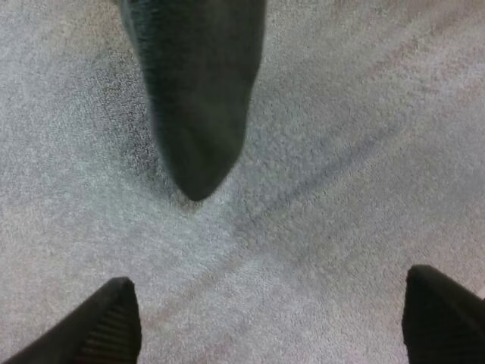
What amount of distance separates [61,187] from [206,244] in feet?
0.382

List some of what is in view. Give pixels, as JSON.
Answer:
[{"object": "towel", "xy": [196, 91]}]

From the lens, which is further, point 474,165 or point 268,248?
point 474,165

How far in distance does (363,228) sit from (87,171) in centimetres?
21.8

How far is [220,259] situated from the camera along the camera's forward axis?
34.4cm

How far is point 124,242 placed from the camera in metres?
0.340

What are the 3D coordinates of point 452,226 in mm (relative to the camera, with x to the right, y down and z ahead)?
(161, 29, 375)

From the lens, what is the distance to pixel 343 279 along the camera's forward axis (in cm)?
35.1

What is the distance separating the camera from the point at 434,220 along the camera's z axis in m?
0.375

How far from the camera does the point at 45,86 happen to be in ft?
1.225

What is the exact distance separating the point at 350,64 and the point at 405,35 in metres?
0.063

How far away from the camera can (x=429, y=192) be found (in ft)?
1.254

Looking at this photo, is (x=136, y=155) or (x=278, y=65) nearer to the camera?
(x=136, y=155)

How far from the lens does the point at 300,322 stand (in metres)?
0.337

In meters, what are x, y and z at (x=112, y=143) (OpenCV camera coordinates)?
(-0.109, -0.037, 0.364)

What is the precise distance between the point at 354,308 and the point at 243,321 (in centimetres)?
8.4

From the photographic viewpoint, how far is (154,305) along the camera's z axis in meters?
0.328

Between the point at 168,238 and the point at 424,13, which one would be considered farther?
the point at 424,13
